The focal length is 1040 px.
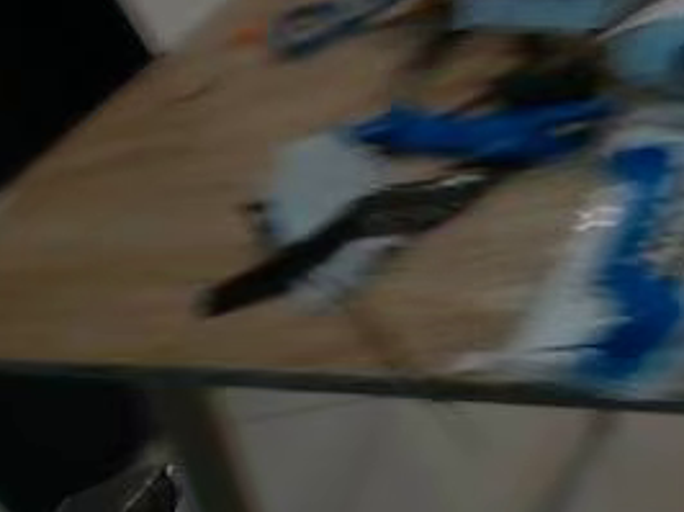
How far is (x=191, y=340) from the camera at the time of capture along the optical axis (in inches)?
18.88

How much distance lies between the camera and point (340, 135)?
561 mm

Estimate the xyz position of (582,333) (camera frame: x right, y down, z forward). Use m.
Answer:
(0.080, 0.026, 0.342)

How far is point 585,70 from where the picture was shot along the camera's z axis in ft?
1.547

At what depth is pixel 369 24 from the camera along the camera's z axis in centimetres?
75.8

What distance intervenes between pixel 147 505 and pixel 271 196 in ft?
1.475

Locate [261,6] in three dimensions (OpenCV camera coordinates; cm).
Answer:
(-6.9, -21.3, 92.1)

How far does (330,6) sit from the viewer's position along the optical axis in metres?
0.830

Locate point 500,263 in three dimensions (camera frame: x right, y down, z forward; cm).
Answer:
(6.1, 0.3, 40.2)

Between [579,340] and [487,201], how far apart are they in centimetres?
12.0

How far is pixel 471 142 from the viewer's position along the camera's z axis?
18.70 inches

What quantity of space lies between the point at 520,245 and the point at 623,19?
0.453 feet

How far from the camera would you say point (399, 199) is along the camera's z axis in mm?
470

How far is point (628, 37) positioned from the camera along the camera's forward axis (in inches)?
17.74

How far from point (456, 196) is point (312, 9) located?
0.433 meters

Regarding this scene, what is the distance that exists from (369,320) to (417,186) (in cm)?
8.1

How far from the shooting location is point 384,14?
73.8 cm

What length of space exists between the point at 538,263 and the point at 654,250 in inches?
1.83
